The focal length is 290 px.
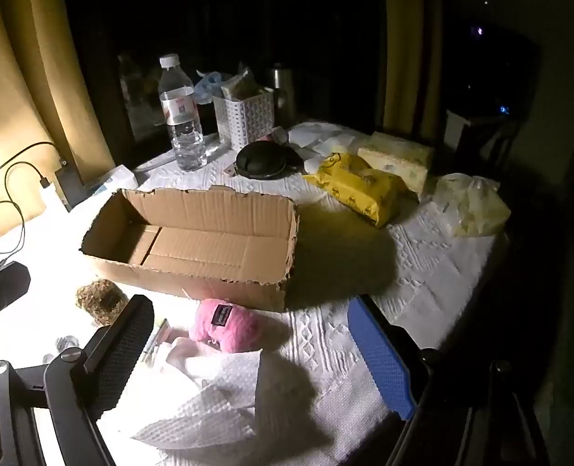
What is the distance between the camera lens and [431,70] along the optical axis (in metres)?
0.712

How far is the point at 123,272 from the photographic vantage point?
0.289 metres

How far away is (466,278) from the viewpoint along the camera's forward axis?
0.344 metres

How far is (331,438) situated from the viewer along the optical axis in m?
0.216

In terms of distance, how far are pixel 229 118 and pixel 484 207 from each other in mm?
493

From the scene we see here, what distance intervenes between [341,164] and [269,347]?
0.943 feet

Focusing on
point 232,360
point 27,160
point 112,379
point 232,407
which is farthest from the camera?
point 27,160

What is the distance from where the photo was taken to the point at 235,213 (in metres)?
0.372

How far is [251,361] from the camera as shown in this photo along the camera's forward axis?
9.61 inches

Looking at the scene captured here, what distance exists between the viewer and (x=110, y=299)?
0.271 m

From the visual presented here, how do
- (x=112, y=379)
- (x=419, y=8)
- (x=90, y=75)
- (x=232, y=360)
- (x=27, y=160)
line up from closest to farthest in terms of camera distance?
(x=112, y=379)
(x=232, y=360)
(x=27, y=160)
(x=90, y=75)
(x=419, y=8)

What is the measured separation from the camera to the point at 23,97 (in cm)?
25.2

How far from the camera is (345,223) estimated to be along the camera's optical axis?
16.53 inches

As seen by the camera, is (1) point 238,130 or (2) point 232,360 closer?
(2) point 232,360

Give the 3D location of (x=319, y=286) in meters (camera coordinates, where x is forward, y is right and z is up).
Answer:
(0.343, 0.040, -0.065)

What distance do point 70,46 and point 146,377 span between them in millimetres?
472

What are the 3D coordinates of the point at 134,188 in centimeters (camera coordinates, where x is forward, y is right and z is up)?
(47.6, -28.6, 8.3)

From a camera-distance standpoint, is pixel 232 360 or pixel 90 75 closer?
pixel 232 360

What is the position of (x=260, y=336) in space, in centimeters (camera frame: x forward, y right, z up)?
(29.5, -2.7, -11.3)

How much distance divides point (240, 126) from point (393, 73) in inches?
19.92

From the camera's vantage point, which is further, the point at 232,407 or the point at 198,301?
the point at 198,301

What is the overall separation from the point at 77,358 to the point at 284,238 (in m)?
0.333

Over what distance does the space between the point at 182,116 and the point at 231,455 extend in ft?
1.602
